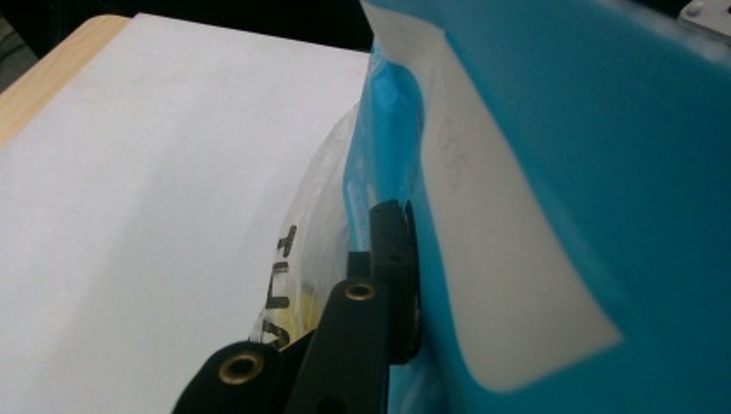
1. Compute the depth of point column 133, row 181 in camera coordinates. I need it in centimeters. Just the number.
31.6
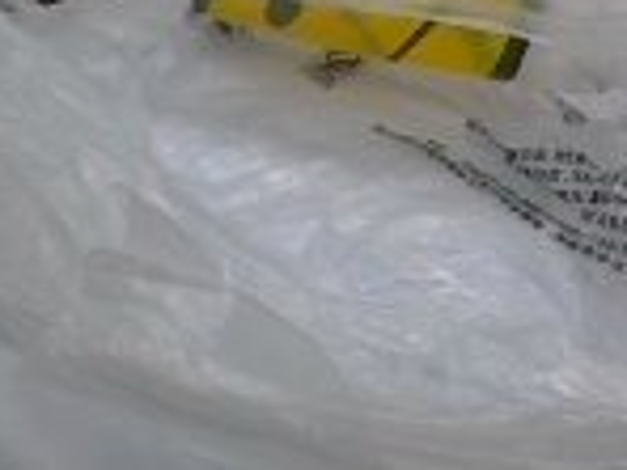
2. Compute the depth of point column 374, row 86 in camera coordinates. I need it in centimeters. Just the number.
26.0
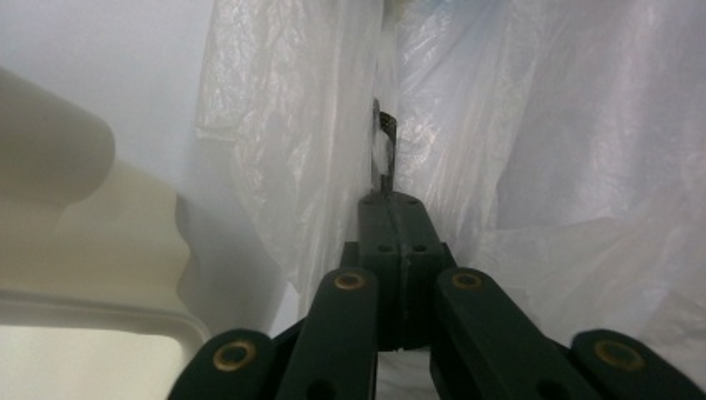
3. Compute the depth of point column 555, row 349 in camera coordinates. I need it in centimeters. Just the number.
5.4
